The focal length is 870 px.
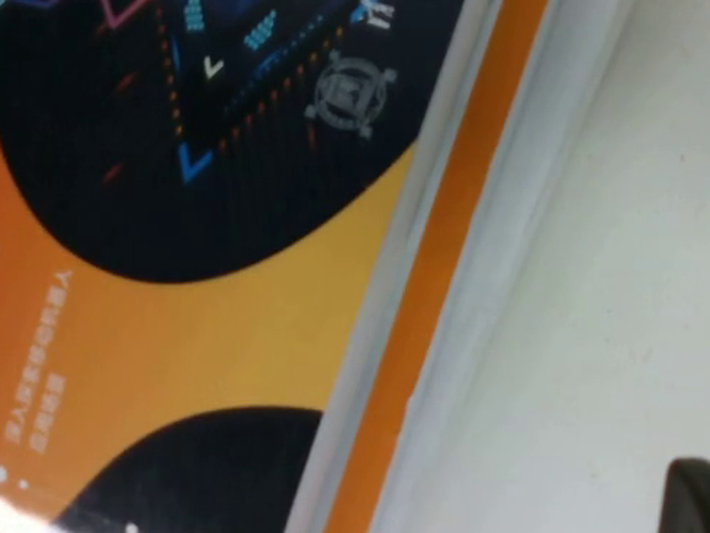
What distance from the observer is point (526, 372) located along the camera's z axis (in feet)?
0.67

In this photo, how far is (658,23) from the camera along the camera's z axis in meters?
0.21

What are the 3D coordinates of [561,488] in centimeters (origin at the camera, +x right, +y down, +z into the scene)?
(4.8, 5.1, 20.0)

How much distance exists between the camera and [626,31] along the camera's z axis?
0.695 ft

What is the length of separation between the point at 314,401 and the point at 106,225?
0.05 meters

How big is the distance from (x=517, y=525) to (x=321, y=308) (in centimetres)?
8.2

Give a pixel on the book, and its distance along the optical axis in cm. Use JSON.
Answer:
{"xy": [177, 183], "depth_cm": 16.4}

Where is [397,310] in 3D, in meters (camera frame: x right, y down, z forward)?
(0.008, 0.008, 0.165)

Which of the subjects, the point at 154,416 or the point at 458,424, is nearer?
the point at 154,416

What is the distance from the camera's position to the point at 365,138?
0.518 feet

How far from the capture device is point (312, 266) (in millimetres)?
157

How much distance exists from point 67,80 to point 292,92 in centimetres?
4.5

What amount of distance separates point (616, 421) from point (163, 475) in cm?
10.3

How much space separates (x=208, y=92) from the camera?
165 millimetres

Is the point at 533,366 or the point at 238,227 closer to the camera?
the point at 238,227

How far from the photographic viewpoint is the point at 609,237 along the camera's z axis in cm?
20.6

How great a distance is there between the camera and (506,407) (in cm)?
20.5
